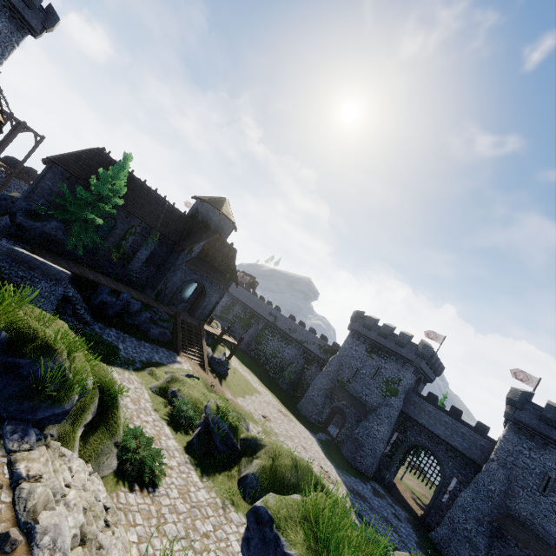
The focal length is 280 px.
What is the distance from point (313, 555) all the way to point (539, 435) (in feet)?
114

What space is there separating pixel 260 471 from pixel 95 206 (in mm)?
24400

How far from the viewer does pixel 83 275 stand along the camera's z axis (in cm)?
2047

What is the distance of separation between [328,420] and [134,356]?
29800mm

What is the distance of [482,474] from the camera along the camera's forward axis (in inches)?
1070

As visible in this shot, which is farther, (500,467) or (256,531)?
(500,467)

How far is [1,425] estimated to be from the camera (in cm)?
564

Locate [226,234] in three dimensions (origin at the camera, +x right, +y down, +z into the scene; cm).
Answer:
(-638, -541, 3431)

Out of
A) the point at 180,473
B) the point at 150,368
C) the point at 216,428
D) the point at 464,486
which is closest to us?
the point at 180,473

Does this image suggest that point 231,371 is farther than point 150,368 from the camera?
Yes

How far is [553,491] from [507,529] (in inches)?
207

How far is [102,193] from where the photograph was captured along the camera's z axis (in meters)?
21.4

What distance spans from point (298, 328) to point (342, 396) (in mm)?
15741

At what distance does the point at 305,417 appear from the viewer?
127ft

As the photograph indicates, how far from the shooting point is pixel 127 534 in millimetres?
6871

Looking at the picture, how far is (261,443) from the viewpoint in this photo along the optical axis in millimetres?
14047

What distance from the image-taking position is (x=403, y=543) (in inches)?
893

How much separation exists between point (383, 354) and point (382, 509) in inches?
661

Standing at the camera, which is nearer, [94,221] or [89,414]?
[89,414]

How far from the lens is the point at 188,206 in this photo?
68312 millimetres

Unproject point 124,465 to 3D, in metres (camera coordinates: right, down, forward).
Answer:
(-4.74, 5.78, 8.59)

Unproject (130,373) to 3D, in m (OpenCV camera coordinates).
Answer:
(-8.54, 5.52, 16.12)

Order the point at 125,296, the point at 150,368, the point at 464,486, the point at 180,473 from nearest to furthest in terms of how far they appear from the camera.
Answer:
the point at 180,473 → the point at 150,368 → the point at 125,296 → the point at 464,486
